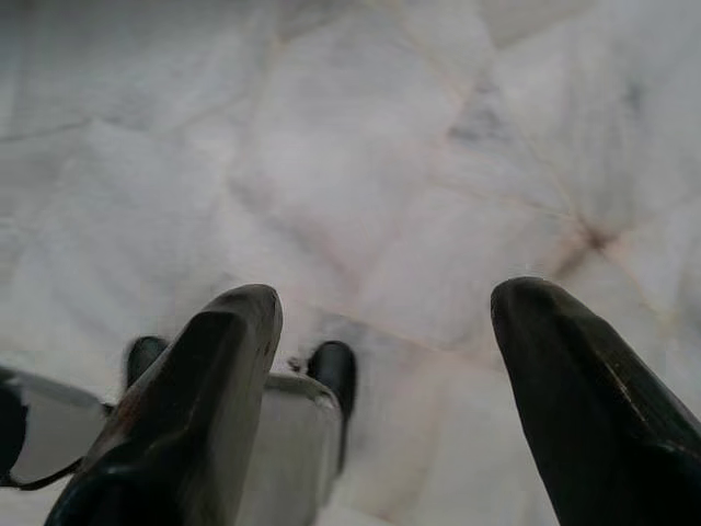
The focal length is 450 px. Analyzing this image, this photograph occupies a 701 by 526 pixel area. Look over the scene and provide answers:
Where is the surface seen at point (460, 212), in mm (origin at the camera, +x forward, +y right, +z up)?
(632, 157, 70)

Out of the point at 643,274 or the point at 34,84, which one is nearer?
the point at 643,274

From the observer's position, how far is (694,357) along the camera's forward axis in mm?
599

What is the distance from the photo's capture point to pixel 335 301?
64.4cm

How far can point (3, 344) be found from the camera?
0.68 meters

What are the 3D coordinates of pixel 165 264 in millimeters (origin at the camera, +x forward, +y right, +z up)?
(666, -280, -6)

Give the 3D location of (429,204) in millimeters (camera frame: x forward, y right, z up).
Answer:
(637, 114, 81)

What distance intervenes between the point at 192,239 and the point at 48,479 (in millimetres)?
364

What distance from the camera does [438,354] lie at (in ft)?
2.06

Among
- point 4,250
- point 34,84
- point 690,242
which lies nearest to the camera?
point 690,242

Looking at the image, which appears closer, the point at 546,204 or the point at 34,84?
the point at 546,204

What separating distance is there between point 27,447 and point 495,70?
0.69m

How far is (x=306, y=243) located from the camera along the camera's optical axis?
2.136 feet

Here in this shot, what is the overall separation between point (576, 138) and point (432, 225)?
0.785 ft

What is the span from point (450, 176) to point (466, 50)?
0.620 feet

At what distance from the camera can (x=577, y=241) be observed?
61.9 cm

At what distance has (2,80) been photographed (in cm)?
86.0

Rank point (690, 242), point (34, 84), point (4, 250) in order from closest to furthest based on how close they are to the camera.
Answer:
point (690, 242)
point (4, 250)
point (34, 84)

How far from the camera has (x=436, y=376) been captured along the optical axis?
24.65 inches

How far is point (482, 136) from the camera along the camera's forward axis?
0.64 metres

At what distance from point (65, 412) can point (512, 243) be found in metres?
0.56

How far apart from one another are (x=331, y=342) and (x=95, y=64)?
703mm
